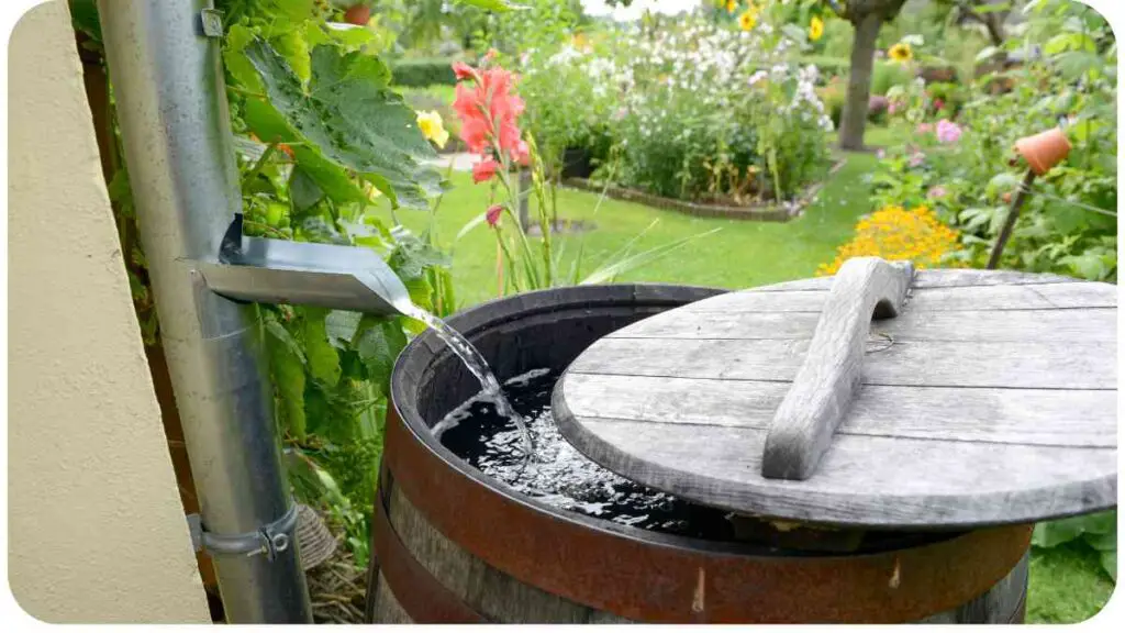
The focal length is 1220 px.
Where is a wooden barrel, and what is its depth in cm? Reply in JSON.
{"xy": [610, 559], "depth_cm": 106.6}
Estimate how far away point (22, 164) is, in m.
1.110
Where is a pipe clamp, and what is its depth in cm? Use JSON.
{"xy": [246, 541], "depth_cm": 129.6}
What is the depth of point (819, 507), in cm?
97.5
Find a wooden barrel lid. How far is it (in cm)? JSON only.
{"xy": [903, 418], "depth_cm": 109.7}
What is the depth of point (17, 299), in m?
1.145
